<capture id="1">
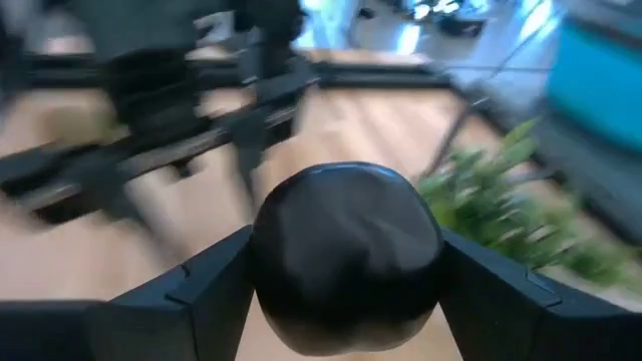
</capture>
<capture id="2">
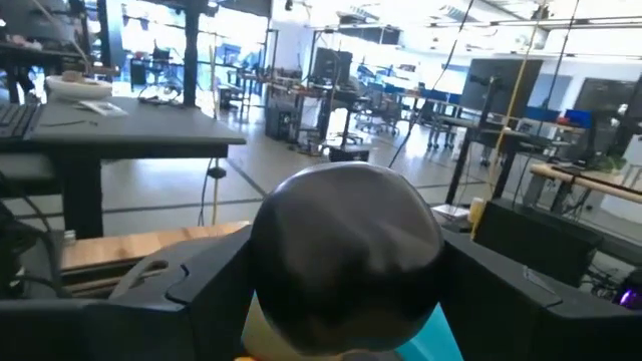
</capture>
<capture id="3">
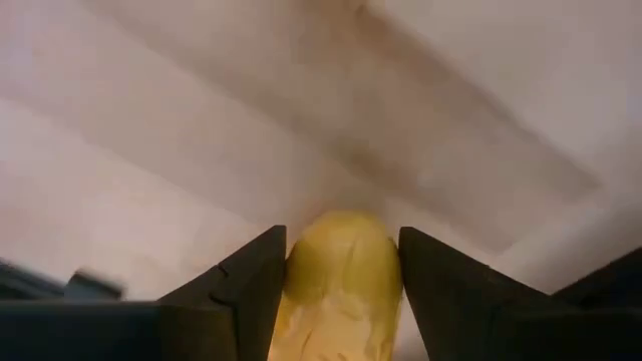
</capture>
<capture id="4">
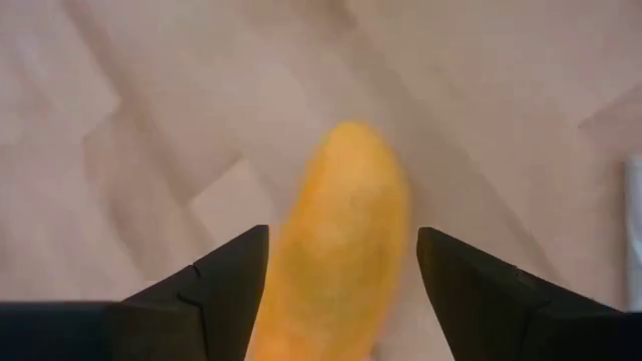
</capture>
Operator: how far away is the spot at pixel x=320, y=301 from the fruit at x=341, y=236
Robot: 32 millimetres
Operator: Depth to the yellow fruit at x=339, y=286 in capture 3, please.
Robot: 94 millimetres
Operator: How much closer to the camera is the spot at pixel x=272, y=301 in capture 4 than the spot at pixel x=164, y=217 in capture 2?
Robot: 2197 millimetres
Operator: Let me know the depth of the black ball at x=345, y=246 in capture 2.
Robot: 81 millimetres
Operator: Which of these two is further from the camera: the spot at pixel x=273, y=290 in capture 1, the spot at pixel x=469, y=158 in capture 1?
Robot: the spot at pixel x=469, y=158 in capture 1
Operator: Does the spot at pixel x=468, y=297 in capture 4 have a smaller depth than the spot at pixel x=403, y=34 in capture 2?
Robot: yes
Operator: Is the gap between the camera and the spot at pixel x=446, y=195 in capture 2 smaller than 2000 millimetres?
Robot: no
